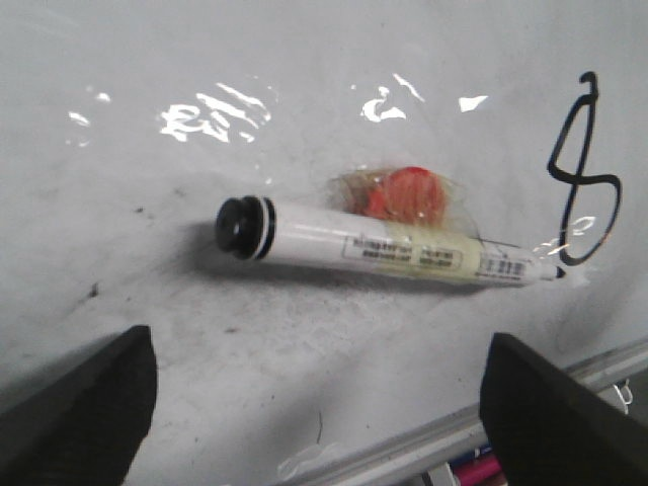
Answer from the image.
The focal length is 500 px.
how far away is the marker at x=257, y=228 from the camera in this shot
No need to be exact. 0.11 meters.
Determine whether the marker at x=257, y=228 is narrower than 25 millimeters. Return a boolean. True
